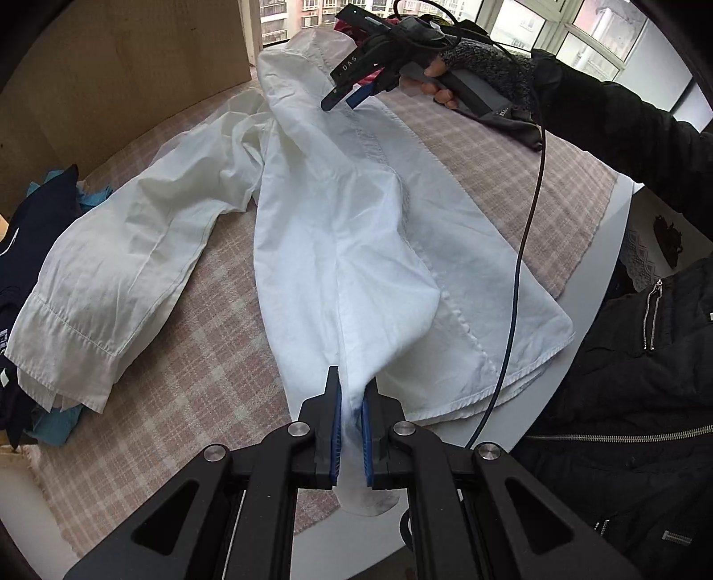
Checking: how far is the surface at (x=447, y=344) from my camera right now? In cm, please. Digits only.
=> 20.1
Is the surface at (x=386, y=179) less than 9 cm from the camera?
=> no
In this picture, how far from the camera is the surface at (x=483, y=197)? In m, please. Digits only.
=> 0.270
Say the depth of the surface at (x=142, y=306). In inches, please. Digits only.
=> 6.4
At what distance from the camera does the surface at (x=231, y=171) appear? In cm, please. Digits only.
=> 21.5
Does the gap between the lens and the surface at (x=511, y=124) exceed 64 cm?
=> no
